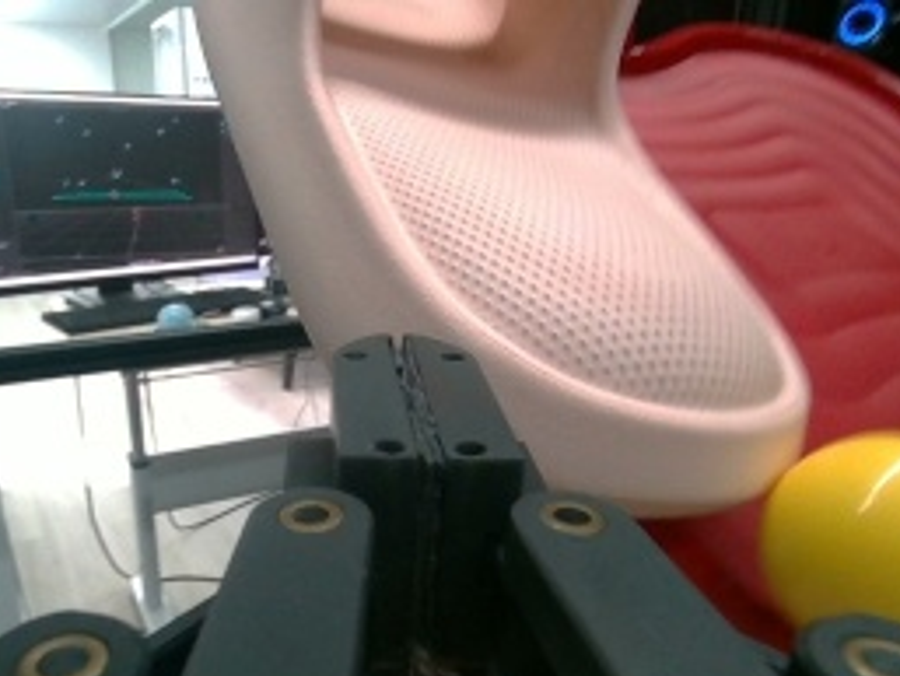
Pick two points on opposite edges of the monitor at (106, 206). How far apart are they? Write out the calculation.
Physical size: about 36.3 cm
Edge pixels: (101, 95), (111, 288)
Size in the image = sqrt((111 - 101)^2 + (288 - 95)^2) = 193 px
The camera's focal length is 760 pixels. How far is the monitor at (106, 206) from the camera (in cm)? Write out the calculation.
Depth = focal length * physical size / size in the image = 760 * 36.3 / 193 = 142.9 cm
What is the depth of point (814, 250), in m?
0.25
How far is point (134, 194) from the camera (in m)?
1.52
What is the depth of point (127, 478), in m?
1.82
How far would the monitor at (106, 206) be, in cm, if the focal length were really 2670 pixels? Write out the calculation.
Depth = focal length * physical size / size in the image = 2670 * 36.3 / 193 = 502.2 cm
